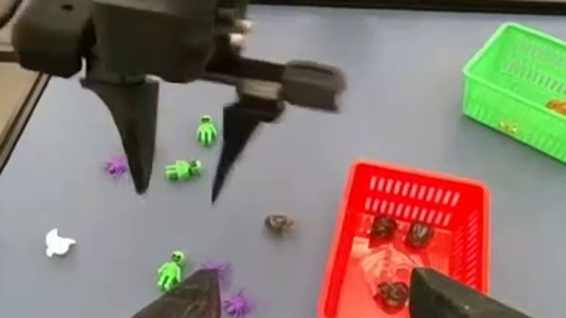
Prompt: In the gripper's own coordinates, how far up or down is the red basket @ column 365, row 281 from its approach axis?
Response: down: 0.137 meters

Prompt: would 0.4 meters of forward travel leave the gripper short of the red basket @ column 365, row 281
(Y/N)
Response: N

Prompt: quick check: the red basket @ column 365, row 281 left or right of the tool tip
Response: right

